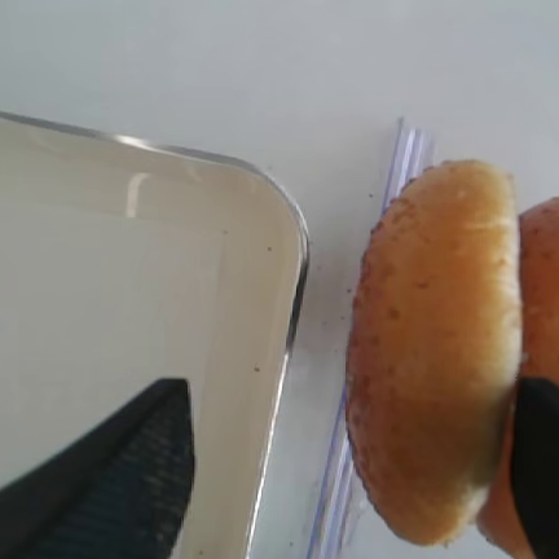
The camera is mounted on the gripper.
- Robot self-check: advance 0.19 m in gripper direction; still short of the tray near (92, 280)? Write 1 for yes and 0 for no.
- 0
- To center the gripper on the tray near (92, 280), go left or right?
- left
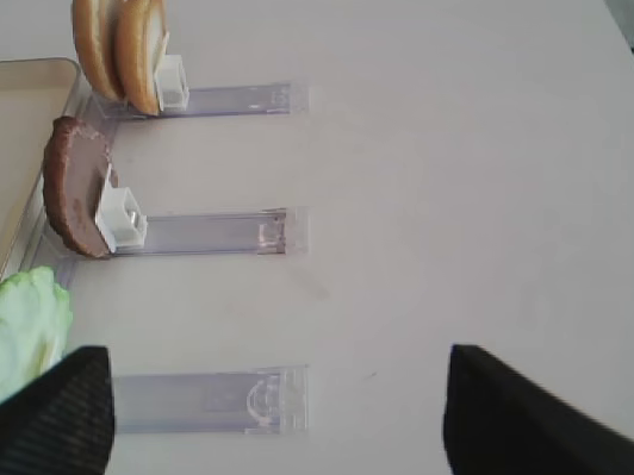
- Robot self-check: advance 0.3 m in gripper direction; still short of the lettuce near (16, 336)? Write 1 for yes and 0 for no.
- 0
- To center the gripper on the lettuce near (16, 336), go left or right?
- left
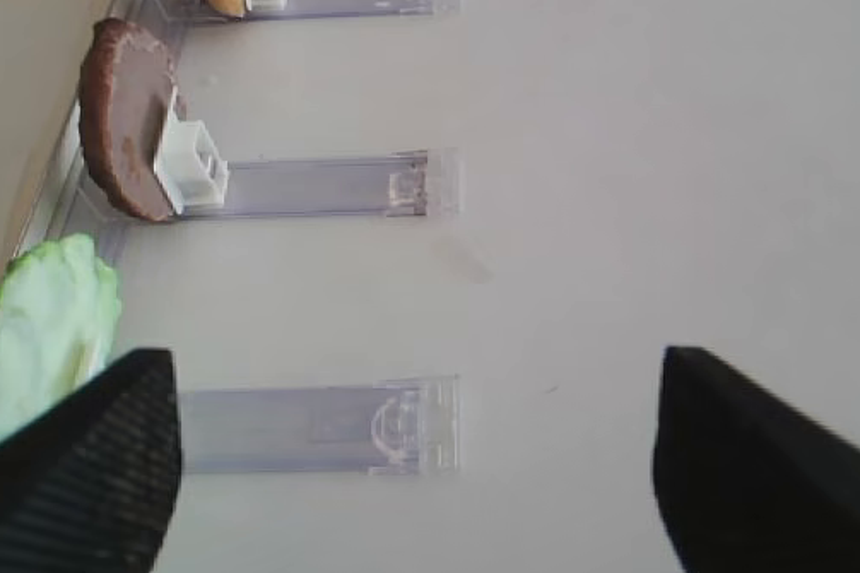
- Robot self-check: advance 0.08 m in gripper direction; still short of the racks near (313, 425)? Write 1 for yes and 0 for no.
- 1
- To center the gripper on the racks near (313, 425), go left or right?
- left
